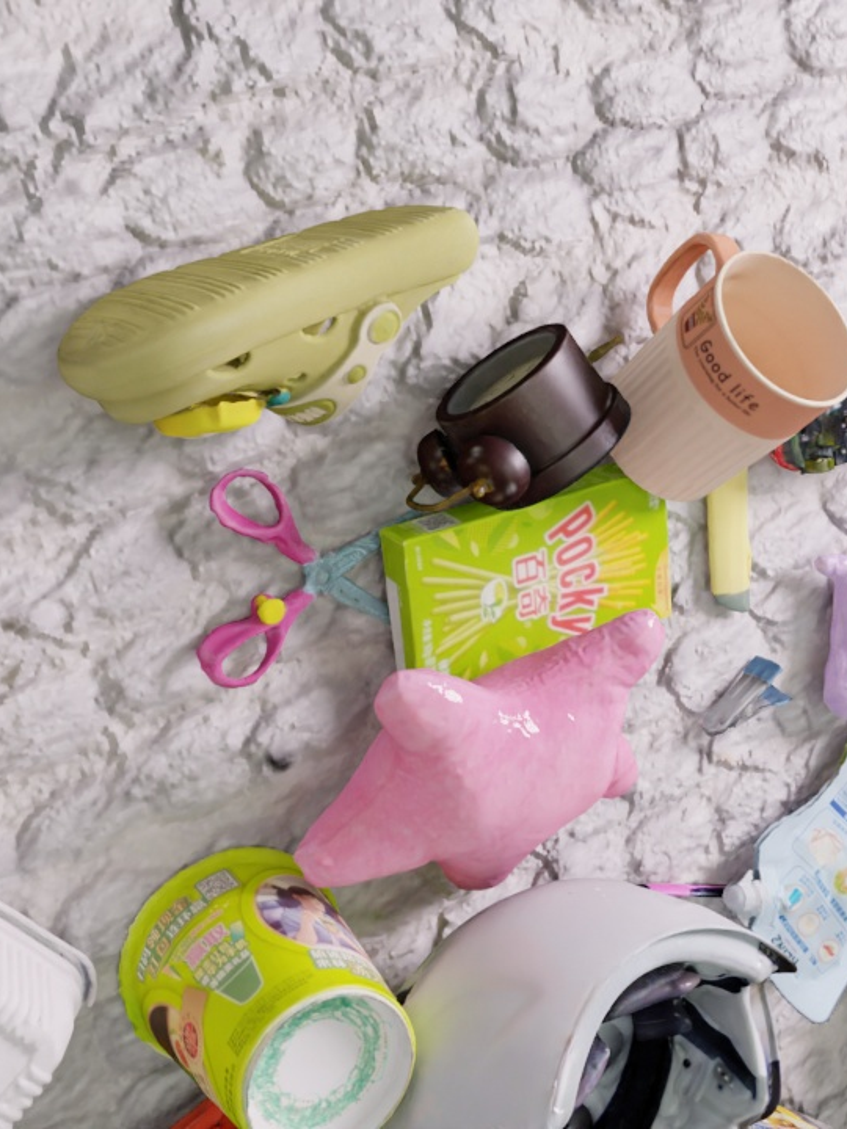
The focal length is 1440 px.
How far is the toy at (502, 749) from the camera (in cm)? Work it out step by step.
Edge pixels: (293, 858), (638, 772)
Actual span ≈ 17.2 cm
Span in the image = √((638 − 293)² + (858 − 772)²) = 356 px
Depth = focal length × actual span ÷ span in the image = 1440 × 17.2 ÷ 356 = 69.6 cm
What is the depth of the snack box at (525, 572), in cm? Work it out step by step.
Edge pixels: (388, 614), (669, 536)
Actual span ≈ 14.7 cm
Span in the image = √((669 − 388)² + (614 − 536)²) = 292 px
Depth = focal length × actual span ÷ span in the image = 1440 × 14.7 ÷ 292 = 72.5 cm
